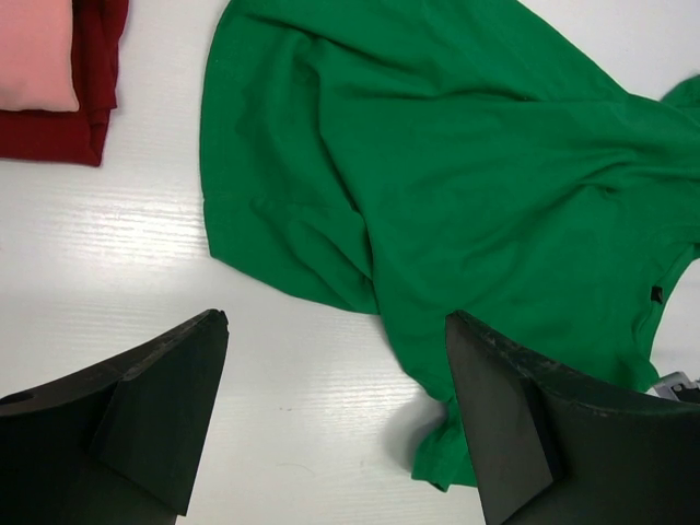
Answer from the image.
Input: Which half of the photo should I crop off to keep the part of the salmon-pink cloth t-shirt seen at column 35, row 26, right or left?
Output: right
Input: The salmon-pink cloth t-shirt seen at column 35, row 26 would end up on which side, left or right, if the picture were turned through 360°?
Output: left
